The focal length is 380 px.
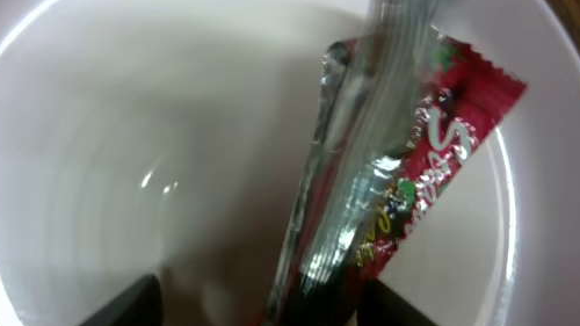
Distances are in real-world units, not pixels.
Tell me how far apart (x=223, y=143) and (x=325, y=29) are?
0.139 feet

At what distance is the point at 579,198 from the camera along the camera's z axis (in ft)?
0.35

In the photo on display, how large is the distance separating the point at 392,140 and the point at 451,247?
5.1cm

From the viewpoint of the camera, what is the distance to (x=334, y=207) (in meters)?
0.08

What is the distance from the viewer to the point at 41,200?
9.1 cm

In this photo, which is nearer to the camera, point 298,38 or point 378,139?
point 378,139

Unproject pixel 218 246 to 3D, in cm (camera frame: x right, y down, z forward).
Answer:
(-1.9, 2.3, 10.1)

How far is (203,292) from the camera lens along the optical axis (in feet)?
0.33

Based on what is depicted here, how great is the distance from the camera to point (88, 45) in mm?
92

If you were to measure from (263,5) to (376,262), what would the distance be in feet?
0.24

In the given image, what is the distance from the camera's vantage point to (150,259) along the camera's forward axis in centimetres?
9.7

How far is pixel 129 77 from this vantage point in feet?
0.31

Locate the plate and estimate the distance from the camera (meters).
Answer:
(101,125), 0.094 meters

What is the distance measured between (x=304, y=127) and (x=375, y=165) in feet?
0.10

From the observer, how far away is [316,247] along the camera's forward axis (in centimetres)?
7.9

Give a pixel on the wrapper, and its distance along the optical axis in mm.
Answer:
(413, 185), 83 mm

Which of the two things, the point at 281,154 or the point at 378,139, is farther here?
the point at 281,154

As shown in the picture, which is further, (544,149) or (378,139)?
(544,149)

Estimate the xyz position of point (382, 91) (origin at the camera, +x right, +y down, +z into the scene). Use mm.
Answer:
(19, -15, 79)
